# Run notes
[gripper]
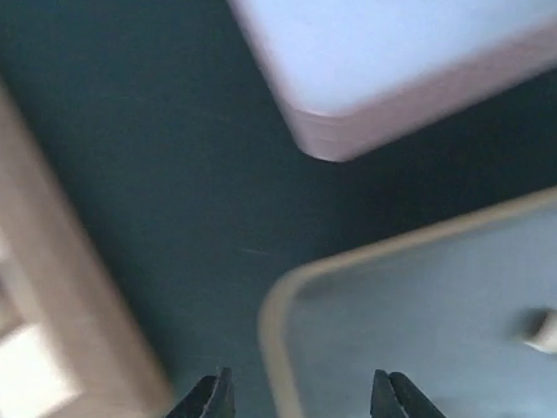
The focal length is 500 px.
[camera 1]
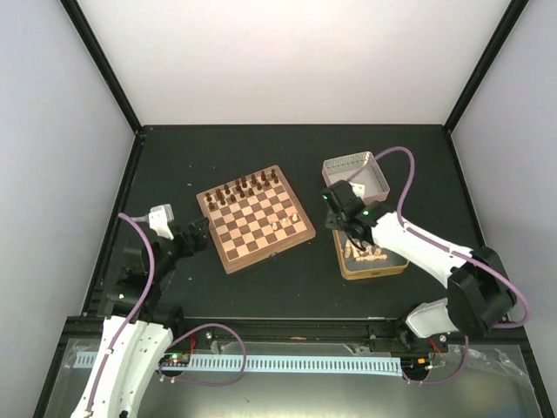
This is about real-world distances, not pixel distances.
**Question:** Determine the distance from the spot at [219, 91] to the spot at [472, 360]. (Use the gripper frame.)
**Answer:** Just about 15.3cm.

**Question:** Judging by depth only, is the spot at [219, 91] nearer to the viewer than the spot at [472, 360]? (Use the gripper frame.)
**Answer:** No.

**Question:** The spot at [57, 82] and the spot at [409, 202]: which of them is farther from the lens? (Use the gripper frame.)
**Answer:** The spot at [57, 82] lies farther out.

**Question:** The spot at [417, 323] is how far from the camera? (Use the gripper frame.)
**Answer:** That's 19.0cm.

